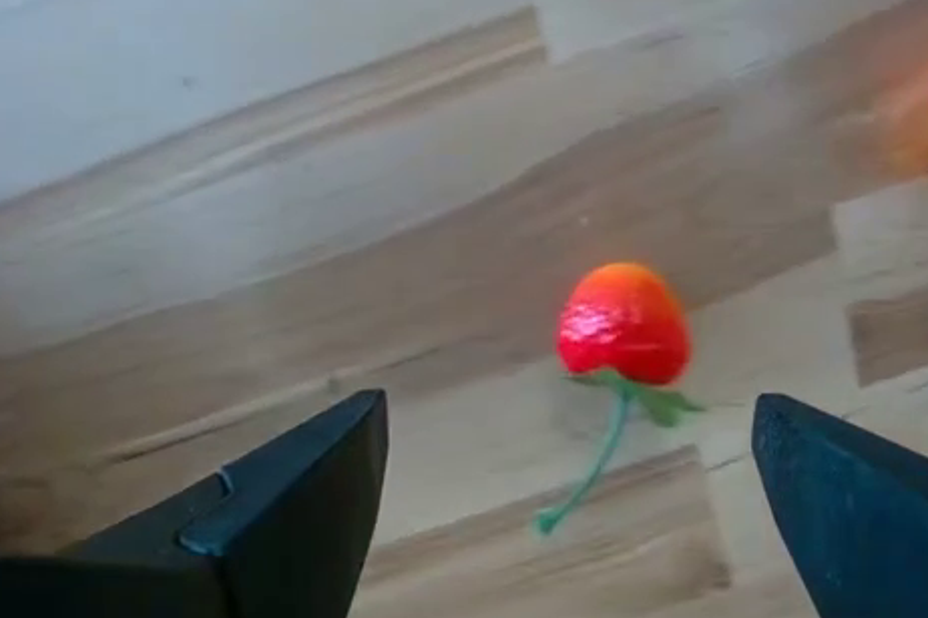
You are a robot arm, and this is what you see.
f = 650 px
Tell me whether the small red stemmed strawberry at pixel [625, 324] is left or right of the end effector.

It's right for the small red stemmed strawberry at pixel [625, 324].

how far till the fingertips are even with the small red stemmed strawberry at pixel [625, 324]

0.020 m more.

